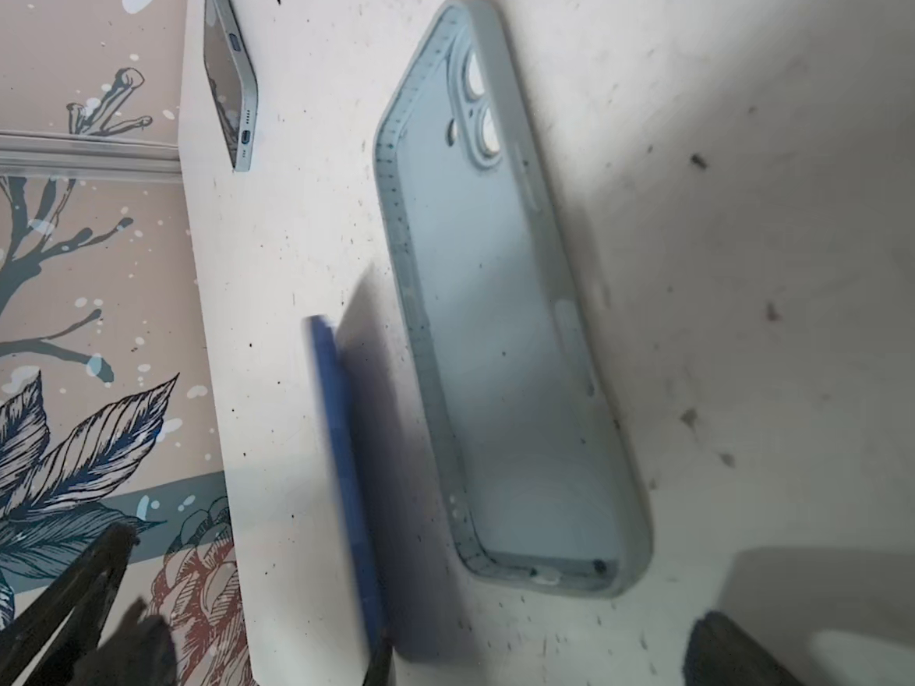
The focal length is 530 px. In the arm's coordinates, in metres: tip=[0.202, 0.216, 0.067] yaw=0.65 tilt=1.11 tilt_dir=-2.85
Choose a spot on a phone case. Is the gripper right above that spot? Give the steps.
Phone case: pixel (548, 524)
Spot straight below the gripper: (634, 559)
Gap right in the image ≈ -0.029 m
Gap up in the image ≈ -0.005 m (measured parallel to the ground, though from here the point appears above the landing spot)
Image right, in the arm's axes = (cos(yaw), sin(yaw)) = (cos(0.65), sin(0.65)) = (0.796, 0.605)
Image up, in the arm's axes = (-sin(yaw), cos(yaw)) = (-0.605, 0.796)
Move = gap right × image right + gap up × image up = -0.029 × (0.796, 0.605) + (-0.005) × (-0.605, 0.796) = (-0.020, -0.022) m
Target = tip + move = (0.202, 0.216) + (-0.020, -0.022) = (0.182, 0.194) m
Length of the move = √((-0.020)² + (-0.022)²) = 0.030 m
Lined up (within 0.02 m)? 0.030 ≥ 0.02, so no
